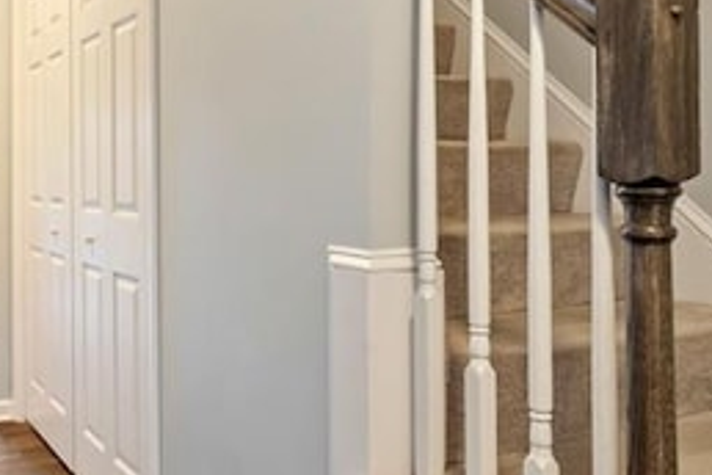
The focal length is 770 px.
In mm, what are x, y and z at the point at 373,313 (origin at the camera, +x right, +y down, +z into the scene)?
(16, 122, 1329)

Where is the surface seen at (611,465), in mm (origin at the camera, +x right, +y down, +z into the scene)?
(279, 262, 1035)

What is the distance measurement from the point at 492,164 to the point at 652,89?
1021 millimetres

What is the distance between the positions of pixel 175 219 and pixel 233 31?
0.53 metres

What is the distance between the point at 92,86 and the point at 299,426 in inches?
57.3

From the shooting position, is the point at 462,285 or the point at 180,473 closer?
the point at 462,285

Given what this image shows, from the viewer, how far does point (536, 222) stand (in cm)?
110

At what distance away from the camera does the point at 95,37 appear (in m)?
2.41

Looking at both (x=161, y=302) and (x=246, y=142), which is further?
(x=161, y=302)

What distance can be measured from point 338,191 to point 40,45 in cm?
210

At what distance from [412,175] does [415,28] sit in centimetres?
25

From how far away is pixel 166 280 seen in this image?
200cm

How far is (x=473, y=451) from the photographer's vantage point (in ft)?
3.99

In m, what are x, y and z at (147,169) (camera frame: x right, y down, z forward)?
(-0.57, -0.18, 2.04)

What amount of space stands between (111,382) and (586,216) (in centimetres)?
144

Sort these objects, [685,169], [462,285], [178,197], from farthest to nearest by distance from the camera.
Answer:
1. [178,197]
2. [462,285]
3. [685,169]

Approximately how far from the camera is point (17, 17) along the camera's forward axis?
3165 millimetres

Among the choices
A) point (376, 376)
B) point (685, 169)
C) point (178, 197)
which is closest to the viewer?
point (685, 169)

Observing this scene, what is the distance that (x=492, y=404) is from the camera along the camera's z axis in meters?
1.21

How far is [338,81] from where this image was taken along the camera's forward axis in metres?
1.39

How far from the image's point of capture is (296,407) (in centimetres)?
155

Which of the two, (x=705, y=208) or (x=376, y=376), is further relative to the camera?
(x=705, y=208)

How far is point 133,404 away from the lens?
7.36 ft
